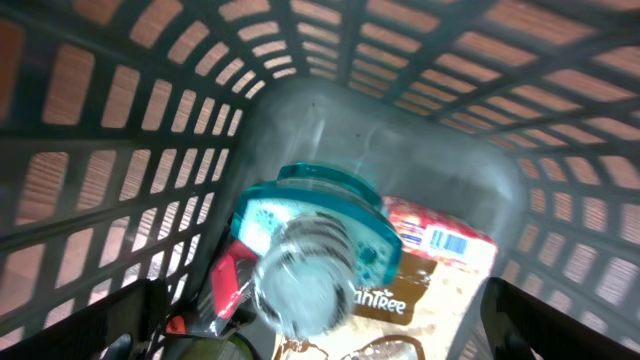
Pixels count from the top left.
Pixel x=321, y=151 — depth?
Approx. 25.9cm.
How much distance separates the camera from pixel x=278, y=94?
Approx. 24.9cm.
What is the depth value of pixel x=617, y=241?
Approx. 17.4cm.
